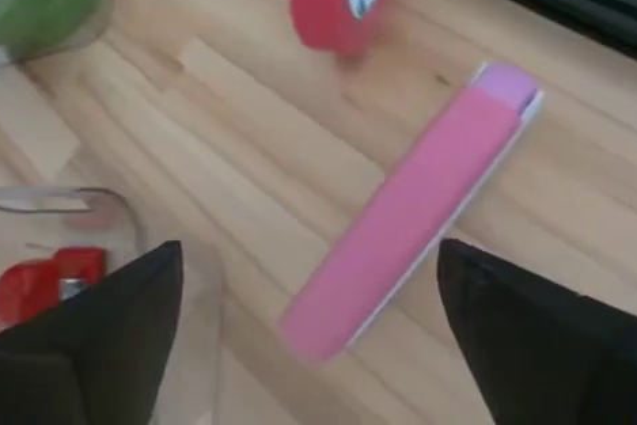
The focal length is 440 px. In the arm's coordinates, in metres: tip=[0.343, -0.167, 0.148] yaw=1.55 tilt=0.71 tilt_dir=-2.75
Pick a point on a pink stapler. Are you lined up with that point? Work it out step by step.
Pink stapler: pixel (428, 189)
Going straight down, the gripper lands at: (361, 279)
Error right in the picture ~ 0.030 m
Error up in the picture ~ 0.039 m
Picture right, in the arm's axes = (cos(yaw), sin(yaw)) = (cos(1.55), sin(1.55)) = (0.021, 1.000)
Picture up, in the arm's axes = (-sin(yaw), cos(yaw)) = (-1.000, 0.021)
Move = error right * picture right + error up * picture up = 0.030 * (0.021, 1.000) + 0.039 * (-1.000, 0.021) = (-0.038, 0.031) m
Goal = tip + move = (0.343, -0.167) + (-0.038, 0.031) = (0.305, -0.136) m
Length of the move = sqrt((-0.038)**2 + 0.031**2) = 0.049 m
Lined up (within 0.02 m)? 0.049 >= 0.02, so no
